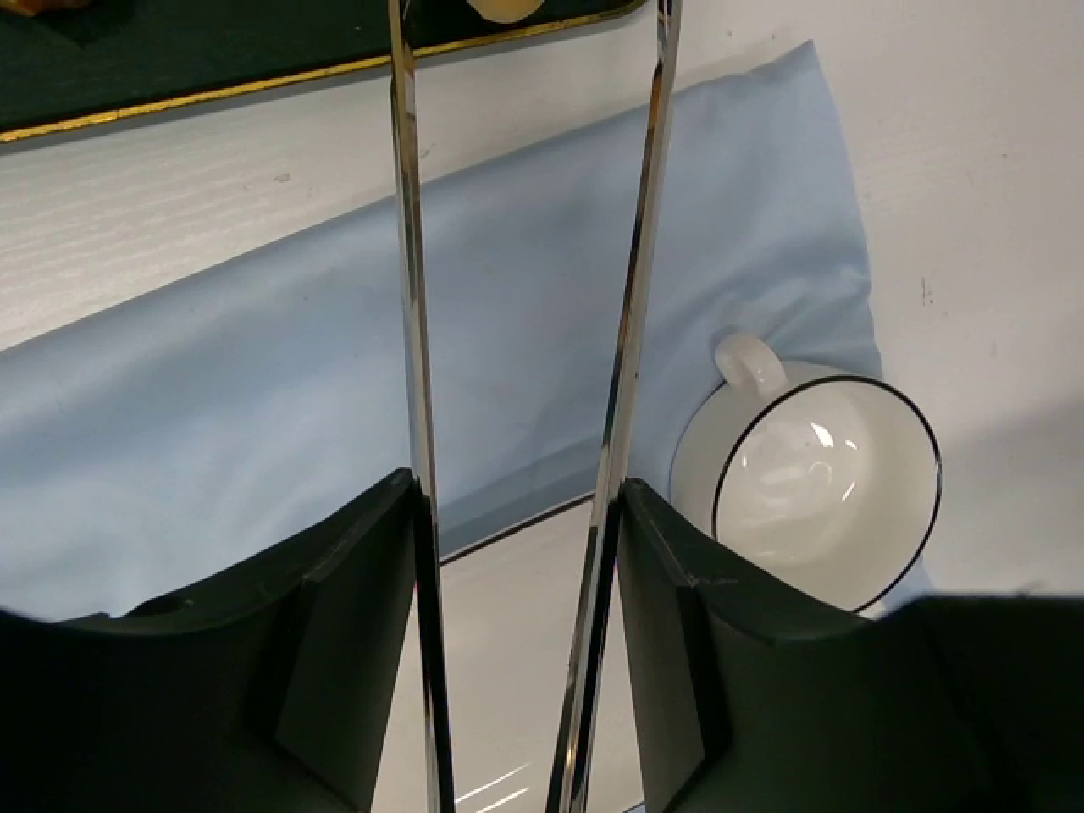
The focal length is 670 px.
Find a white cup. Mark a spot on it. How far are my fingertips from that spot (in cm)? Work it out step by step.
Where the fingertips would meet: pixel (514, 487), depth: about 14.9 cm
White cup: pixel (807, 466), depth: about 30.5 cm
Forward = object depth - fingertip depth = 30.5 - 14.9 = 15.6 cm
Right of the fingertips: about 12.8 cm
Down from the fingertips: about 0.8 cm
Straight-line distance = sqrt(forward^2 + right^2 + down^2) = sqrt(15.6^2 + 12.8^2 + 0.8^2) = 20.2 cm
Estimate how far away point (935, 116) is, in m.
0.302
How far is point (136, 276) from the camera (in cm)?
24.1
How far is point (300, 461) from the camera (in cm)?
26.3
